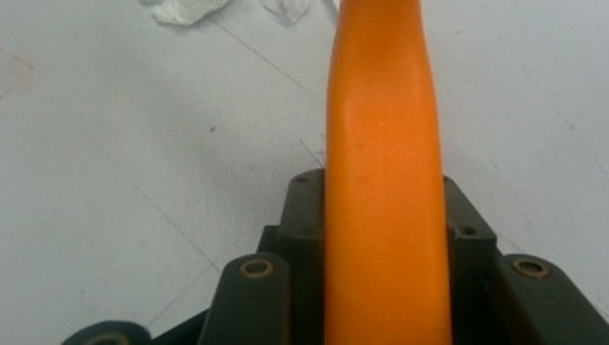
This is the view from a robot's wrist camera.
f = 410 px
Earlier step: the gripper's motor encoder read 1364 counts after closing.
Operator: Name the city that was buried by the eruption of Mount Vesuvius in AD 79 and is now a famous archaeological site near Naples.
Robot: The city was Pompeii.
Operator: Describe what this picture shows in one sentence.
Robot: A smooth orange object, possibly a handle, sits between the dark jaws of a gripper above a white surface with thin dark lines and some crumpled white material at the top.
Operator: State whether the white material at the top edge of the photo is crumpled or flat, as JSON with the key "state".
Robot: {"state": "crumpled"}
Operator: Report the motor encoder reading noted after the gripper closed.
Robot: The encoder read 1364 counts.
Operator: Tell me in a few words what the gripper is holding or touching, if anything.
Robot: A smooth orange object, possibly a handle.
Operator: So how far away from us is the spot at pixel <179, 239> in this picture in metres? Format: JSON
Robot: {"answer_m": 0.185}
